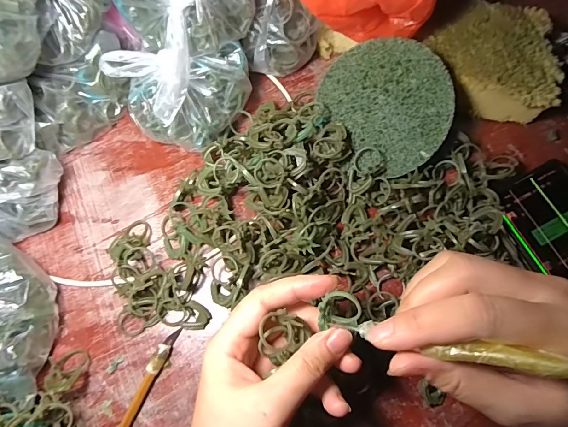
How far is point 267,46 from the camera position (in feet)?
1.114

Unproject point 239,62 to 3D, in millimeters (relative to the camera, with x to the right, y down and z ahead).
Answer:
(-37, -125, 319)

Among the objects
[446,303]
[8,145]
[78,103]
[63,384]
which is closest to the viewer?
[446,303]

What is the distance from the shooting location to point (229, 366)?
201mm

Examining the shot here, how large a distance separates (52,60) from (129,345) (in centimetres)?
23.7

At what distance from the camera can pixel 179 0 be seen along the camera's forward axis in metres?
0.284

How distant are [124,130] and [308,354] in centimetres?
27.2

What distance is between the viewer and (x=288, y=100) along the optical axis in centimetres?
35.6

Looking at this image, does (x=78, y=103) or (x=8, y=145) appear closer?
(x=8, y=145)

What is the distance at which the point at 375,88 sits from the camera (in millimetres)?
310

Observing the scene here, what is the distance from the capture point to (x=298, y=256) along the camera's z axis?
0.909ft

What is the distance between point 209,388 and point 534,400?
0.161 m

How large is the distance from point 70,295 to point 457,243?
308 millimetres

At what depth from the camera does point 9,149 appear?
0.924ft

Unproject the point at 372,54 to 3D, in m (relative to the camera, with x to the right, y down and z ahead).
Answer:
(0.072, -0.127, 0.310)

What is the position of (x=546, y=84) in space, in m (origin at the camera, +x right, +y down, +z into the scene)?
(0.220, -0.106, 0.320)

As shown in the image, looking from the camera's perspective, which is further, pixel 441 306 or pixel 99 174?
pixel 99 174

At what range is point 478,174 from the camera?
30.7cm

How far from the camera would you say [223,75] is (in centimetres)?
30.9

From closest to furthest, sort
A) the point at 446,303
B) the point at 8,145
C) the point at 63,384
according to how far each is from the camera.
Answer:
1. the point at 446,303
2. the point at 63,384
3. the point at 8,145

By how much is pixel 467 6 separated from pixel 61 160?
0.386 metres

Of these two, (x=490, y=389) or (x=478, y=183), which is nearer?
(x=490, y=389)

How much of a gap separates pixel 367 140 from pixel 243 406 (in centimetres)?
22.5
